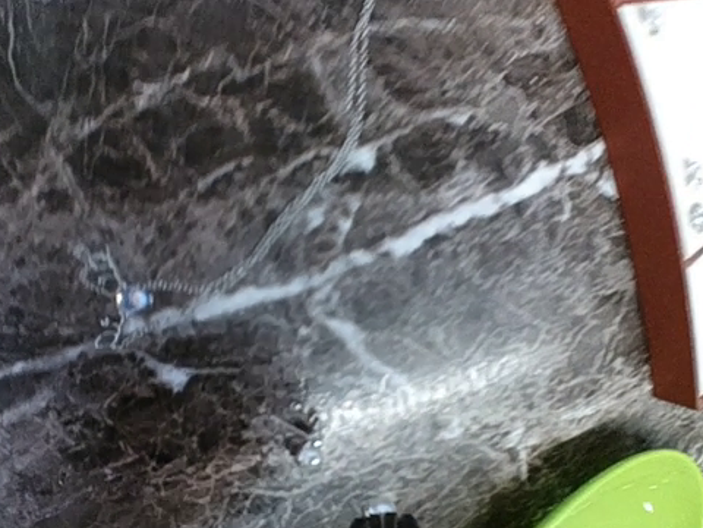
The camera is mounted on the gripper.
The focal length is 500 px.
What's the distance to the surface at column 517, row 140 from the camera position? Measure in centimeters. Close to 14.3 centimeters.
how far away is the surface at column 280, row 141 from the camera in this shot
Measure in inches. Its depth is about 4.7 inches.
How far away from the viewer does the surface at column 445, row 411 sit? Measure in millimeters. Looks like 141 millimeters.
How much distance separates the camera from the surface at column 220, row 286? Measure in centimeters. 11.6 centimeters or so.
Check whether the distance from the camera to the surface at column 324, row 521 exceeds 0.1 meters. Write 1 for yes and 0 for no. 1
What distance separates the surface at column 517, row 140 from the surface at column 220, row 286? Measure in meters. Best guess: 0.096 meters.
